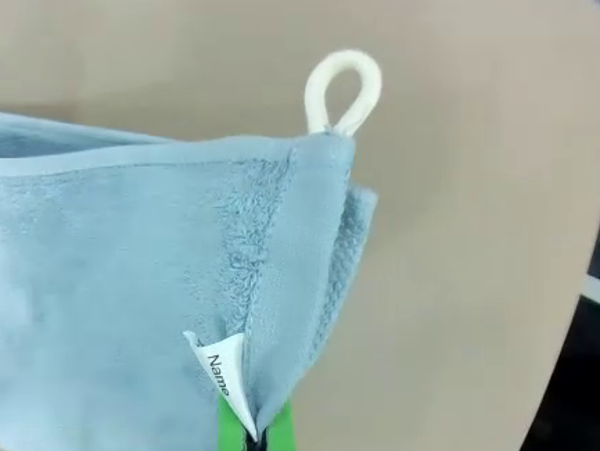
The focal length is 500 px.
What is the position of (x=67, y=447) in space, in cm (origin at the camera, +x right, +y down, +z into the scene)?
(-12.6, 12.0, 23.4)

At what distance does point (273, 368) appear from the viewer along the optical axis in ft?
0.434

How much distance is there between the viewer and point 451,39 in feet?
0.971

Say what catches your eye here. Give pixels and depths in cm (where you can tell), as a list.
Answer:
- small white label (216, 367)
- towel (56, 321): 22.5 cm

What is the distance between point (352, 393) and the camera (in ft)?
1.078

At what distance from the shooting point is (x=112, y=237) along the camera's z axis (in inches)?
8.61

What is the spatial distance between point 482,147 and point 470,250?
0.072m

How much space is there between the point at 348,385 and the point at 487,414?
0.157m

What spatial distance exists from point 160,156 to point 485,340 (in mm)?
285

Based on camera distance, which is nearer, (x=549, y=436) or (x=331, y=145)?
(x=331, y=145)

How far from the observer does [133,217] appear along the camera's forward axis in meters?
0.216

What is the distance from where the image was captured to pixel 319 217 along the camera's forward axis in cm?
13.6

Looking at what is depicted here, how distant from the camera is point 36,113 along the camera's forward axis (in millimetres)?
218

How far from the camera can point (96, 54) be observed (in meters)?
0.223

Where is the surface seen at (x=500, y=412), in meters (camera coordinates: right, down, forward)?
(0.182, 0.162, 0.401)

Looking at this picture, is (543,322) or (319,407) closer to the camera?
(319,407)

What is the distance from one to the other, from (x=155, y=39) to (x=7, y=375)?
0.190m

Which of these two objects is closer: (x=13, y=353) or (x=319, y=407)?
(x=13, y=353)
